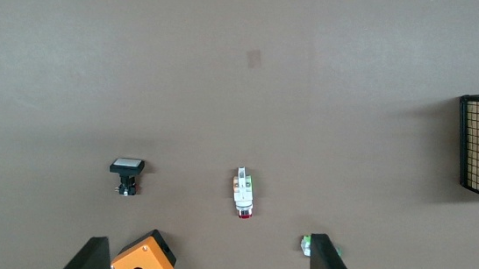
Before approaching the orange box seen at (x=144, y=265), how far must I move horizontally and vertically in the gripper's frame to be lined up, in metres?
Shift 0.133 metres to the left and 0.209 metres down.
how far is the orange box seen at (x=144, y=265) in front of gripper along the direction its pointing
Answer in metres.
Looks like 0.358 metres.
